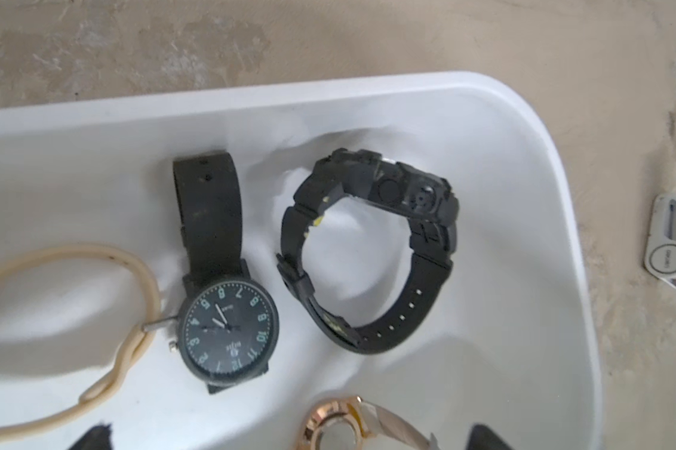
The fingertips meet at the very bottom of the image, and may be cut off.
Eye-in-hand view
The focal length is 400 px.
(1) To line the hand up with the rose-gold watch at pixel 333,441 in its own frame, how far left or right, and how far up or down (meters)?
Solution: The sideways and vertical offset from the gripper's axis to the rose-gold watch at pixel 333,441 is 0.019 meters to the right and 0.077 meters down.
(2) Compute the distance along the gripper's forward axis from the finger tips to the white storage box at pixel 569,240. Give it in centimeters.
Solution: Along the tool axis, the white storage box at pixel 569,240 sits beyond the tool tip by 7.6 centimeters.
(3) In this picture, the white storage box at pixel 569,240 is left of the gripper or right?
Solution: Measured against the claw, the white storage box at pixel 569,240 lies right.
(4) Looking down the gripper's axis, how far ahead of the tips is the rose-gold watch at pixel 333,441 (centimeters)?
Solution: In the pointing direction, the distance still to close between the jaws and the rose-gold watch at pixel 333,441 is 5.4 centimeters.
